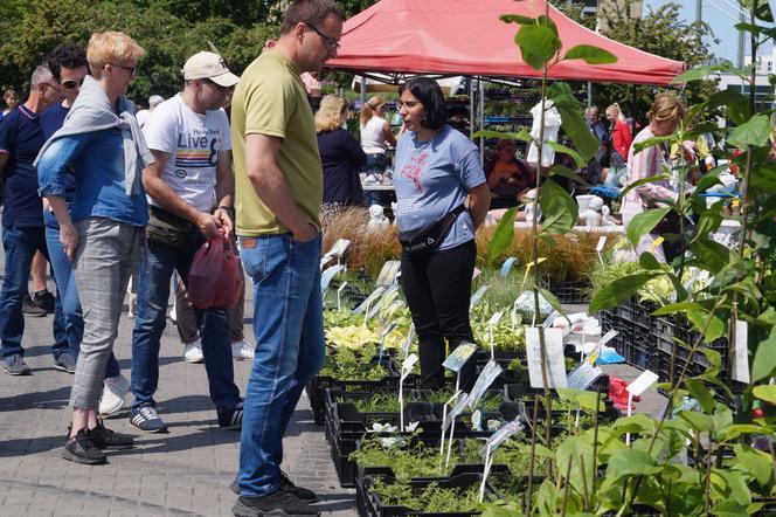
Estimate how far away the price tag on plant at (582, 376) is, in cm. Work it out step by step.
Opposite edges: (568, 388), (594, 365)
True span ~ 14.7 cm
Span in the image = sqrt((594 - 568)**2 + (388 - 365)**2) = 35 px
Focal length ~ 1190 px
Distance from the camera = focal length * true span / span in the image = 1190 * 14.7 / 35 = 499.8 cm
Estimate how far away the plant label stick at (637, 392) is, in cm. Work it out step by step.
Opposite edges: (656, 373), (625, 443)
True span ~ 29.5 cm
Span in the image = sqrt((656 - 625)**2 + (443 - 373)**2) = 77 px
Distance from the camera = focal length * true span / span in the image = 1190 * 29.5 / 77 = 455.9 cm
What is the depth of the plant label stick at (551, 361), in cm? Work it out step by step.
Opposite edges: (545, 327), (549, 388)
True span ~ 17.2 cm
Span in the image = sqrt((549 - 545)**2 + (388 - 327)**2) = 61 px
Distance from the camera = focal length * true span / span in the image = 1190 * 17.2 / 61 = 335.5 cm
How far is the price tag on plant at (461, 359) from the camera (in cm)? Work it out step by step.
Opposite edges: (471, 342), (449, 370)
True span ~ 16.5 cm
Span in the image = sqrt((471 - 449)**2 + (370 - 342)**2) = 36 px
Distance from the camera = focal length * true span / span in the image = 1190 * 16.5 / 36 = 545.4 cm
